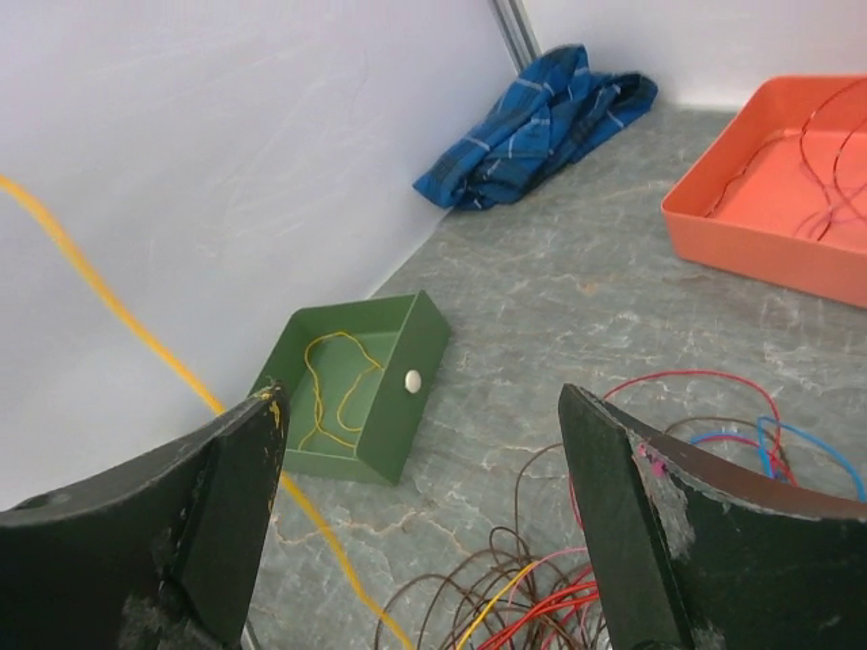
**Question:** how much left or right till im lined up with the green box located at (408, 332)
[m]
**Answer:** 0.018 m to the left

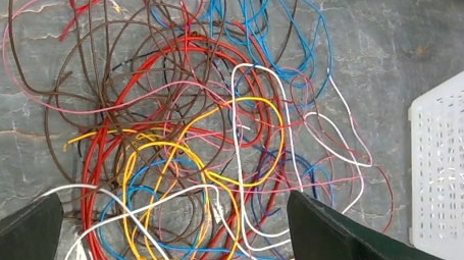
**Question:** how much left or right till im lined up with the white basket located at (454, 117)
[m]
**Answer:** 0.310 m to the right

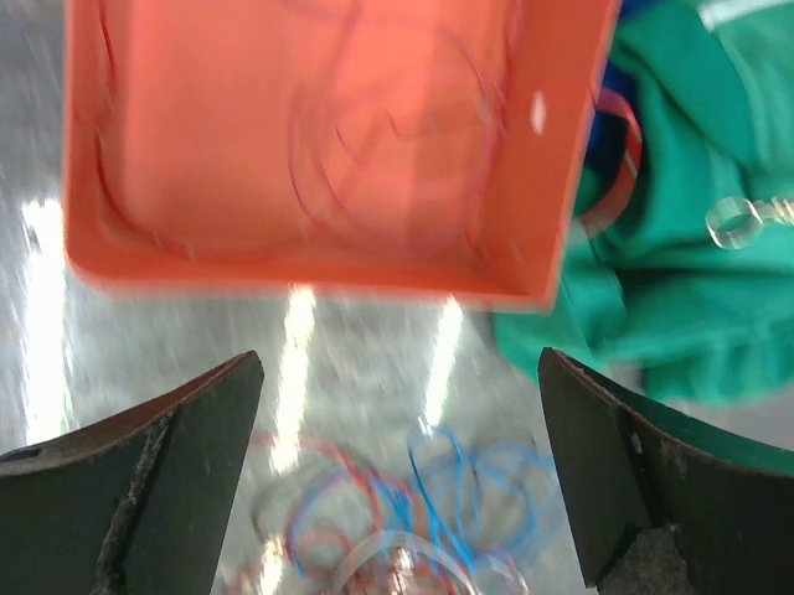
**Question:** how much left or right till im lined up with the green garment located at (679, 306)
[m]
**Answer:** 0.142 m to the right

